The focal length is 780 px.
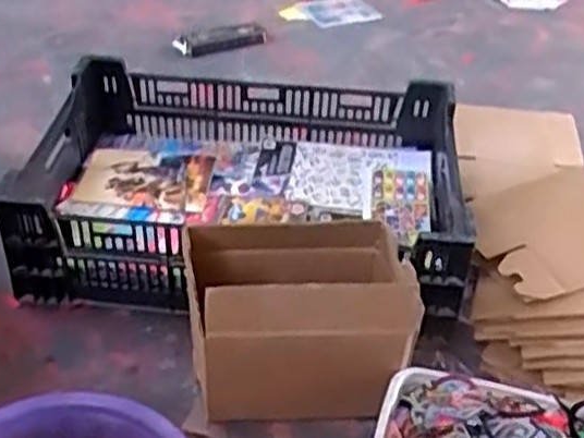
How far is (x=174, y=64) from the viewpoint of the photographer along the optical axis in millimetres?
1623

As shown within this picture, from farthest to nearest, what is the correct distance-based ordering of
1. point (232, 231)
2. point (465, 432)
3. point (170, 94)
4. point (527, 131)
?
point (527, 131)
point (170, 94)
point (232, 231)
point (465, 432)

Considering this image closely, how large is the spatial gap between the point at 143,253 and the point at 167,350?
137mm

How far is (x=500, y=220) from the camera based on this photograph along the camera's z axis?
114.4 centimetres

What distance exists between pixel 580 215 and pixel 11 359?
0.805 meters

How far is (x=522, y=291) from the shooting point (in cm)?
101.5

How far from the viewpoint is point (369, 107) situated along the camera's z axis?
49.57 inches

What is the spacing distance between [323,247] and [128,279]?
11.16 inches

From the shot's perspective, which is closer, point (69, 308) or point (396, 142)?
point (69, 308)

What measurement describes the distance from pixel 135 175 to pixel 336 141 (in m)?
0.326

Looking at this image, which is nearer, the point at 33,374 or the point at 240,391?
the point at 240,391

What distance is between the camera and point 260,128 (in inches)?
49.96

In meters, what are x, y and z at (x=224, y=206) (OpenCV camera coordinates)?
(-0.099, -0.019, 1.153)

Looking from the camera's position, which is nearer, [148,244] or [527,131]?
[148,244]

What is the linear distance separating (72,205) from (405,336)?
0.570 metres

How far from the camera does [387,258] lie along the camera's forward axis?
3.003 ft

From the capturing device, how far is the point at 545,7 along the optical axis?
1.961m

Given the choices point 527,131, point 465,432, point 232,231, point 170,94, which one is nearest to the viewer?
point 465,432

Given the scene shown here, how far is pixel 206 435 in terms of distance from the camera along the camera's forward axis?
927 millimetres

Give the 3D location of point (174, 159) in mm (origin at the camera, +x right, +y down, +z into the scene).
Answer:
(-186, -95, 1238)

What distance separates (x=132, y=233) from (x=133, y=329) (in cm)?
14.4

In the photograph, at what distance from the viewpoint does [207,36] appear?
5.521ft

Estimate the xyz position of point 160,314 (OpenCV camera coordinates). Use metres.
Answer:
(-0.179, 0.130, 1.062)
